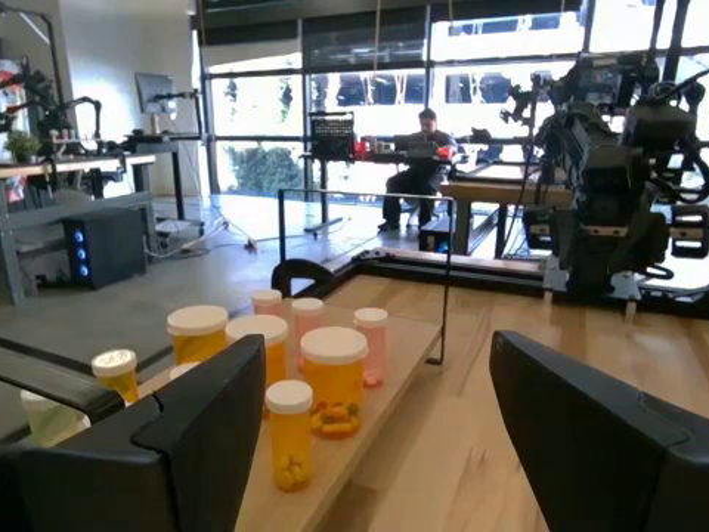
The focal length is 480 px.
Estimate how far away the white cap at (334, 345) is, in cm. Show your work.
Physical size ≈ 4.4 cm
Opposite edges: (302, 345), (367, 345)
Size in the image = 367 - 302 = 65 px
Depth = focal length · physical size / size in the image = 480 · 4.4 / 65 = 32.5 cm
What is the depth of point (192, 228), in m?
4.285
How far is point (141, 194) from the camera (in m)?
3.671
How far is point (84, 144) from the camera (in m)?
3.375
